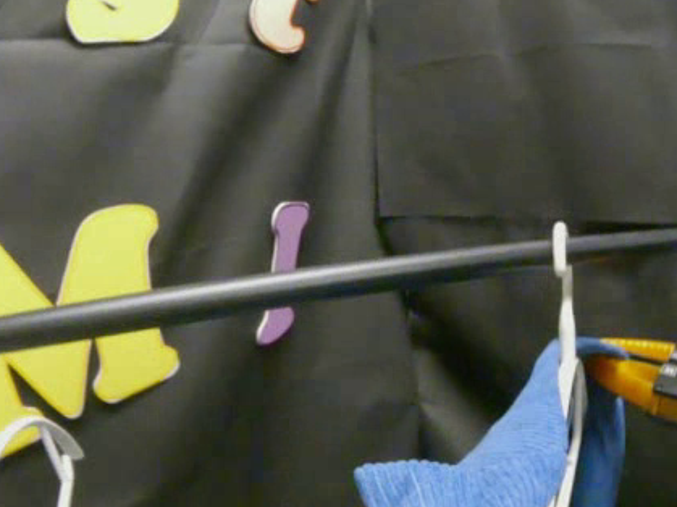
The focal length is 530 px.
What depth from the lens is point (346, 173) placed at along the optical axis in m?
0.977

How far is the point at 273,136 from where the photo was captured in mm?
857

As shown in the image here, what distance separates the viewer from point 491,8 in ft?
2.780

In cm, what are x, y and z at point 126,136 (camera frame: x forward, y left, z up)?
(63.8, 28.7, 18.3)

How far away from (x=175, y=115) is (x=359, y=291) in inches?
23.43

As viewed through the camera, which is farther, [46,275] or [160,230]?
[160,230]

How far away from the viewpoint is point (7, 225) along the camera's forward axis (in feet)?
1.666

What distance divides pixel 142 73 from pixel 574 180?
709 mm

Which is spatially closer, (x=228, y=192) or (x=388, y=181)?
(x=228, y=192)

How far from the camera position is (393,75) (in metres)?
0.999

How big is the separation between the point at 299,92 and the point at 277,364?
539 millimetres

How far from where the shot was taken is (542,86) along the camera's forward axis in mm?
817

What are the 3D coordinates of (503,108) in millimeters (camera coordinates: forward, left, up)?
(873, -284, 307)

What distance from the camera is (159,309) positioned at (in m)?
0.192

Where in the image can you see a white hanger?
(567,320)

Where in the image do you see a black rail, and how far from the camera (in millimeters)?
[251, 297], 201 millimeters

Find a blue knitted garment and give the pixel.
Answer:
[477,493]

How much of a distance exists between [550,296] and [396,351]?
1.174ft

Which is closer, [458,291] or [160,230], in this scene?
[160,230]

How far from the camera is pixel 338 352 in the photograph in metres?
0.970
